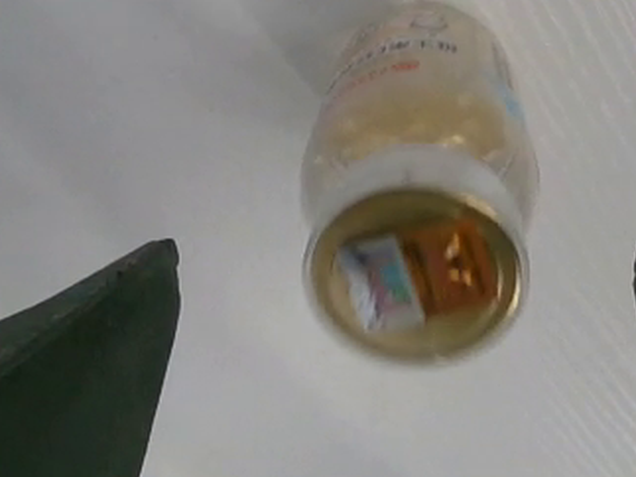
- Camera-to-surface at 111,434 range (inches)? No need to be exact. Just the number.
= 5
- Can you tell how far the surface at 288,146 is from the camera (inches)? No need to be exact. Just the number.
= 9
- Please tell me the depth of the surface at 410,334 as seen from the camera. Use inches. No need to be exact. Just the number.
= 5
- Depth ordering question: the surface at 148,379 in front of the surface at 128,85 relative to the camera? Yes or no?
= yes
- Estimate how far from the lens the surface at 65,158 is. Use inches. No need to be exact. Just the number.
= 9
